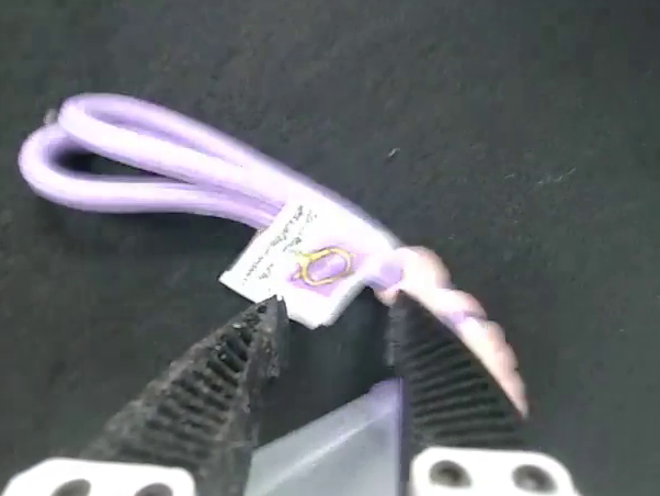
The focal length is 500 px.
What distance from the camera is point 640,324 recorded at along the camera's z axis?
0.155 meters

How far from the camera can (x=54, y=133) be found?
112mm

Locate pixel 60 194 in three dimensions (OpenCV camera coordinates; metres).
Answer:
(-0.059, -0.012, 0.110)

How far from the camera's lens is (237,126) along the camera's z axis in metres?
0.123

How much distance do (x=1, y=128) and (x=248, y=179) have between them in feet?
0.183

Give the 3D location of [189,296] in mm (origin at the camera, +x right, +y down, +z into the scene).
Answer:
(-34, 12, 121)

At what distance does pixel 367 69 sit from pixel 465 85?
2.8 cm

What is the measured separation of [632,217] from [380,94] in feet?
0.286

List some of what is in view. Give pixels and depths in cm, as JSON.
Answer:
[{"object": "black felt desk", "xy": [549, 112], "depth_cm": 14.3}]

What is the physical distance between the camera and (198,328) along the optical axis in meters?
0.122

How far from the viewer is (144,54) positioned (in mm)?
118

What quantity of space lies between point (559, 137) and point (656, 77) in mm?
42

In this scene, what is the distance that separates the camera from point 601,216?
0.150 metres

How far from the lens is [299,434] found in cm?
12.8

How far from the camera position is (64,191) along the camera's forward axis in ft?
0.360

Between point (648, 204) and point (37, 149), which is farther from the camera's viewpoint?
point (648, 204)
